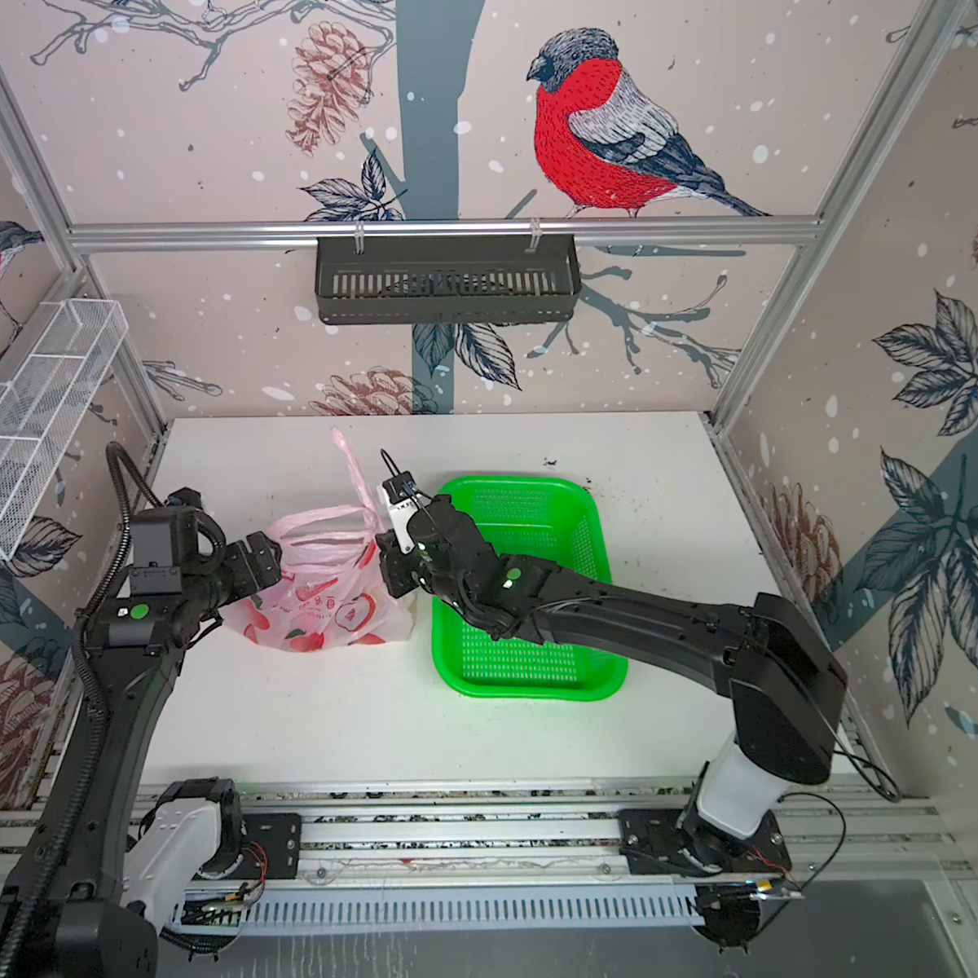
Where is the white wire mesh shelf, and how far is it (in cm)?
(21, 425), 81.0 cm
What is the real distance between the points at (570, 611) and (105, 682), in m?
0.408
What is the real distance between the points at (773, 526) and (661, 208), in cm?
62.0
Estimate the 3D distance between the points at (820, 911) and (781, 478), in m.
0.665
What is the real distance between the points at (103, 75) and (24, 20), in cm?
10.1
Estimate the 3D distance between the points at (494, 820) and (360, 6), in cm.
107.5
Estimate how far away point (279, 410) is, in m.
1.277
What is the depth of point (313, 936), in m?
0.684
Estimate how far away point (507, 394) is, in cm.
125.3
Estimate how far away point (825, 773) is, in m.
0.449
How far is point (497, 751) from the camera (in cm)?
83.1
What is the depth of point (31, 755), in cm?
86.7
